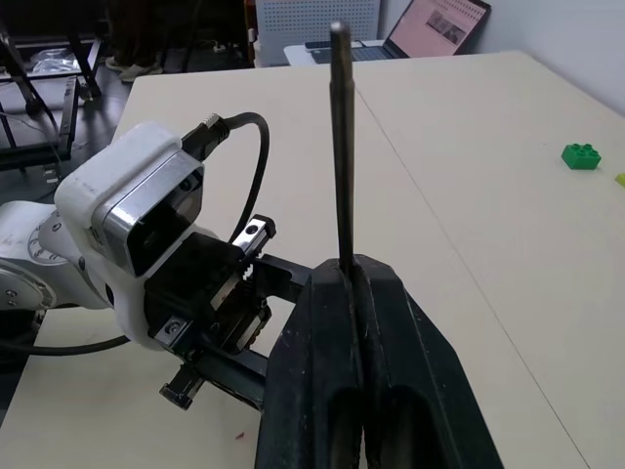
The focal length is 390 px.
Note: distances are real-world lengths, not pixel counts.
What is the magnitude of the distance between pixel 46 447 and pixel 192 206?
0.710 feet

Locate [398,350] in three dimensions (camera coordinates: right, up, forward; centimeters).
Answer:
(1.5, -1.9, 6.3)

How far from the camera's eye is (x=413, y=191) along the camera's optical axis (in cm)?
46.2

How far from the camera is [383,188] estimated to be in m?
0.467

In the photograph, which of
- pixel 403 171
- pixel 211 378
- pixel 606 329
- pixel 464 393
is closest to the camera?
pixel 464 393

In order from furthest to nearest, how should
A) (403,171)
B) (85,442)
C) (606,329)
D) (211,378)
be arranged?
(403,171) → (606,329) → (85,442) → (211,378)

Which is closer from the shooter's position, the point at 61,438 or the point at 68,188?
the point at 68,188

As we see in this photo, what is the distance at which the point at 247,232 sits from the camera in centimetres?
20.2

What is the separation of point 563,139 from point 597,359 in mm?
363

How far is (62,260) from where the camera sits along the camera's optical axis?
0.665 feet

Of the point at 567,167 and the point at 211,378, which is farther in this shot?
the point at 567,167

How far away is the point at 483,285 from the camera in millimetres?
362

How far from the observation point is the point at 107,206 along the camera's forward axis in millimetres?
131

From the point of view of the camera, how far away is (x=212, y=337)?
177 mm

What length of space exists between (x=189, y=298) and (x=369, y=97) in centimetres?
56.3

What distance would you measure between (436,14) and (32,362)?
114.2 cm

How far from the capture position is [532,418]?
0.908 feet

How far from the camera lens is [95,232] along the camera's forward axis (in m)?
0.136

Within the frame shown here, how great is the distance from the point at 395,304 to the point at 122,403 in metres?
0.276

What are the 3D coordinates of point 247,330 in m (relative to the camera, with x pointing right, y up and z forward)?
(-0.032, -0.051, 0.202)

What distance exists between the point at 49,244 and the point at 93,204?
0.106 metres

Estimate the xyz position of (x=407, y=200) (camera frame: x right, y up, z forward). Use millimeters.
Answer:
(117, 38, 450)

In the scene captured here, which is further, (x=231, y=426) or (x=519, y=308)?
(x=519, y=308)
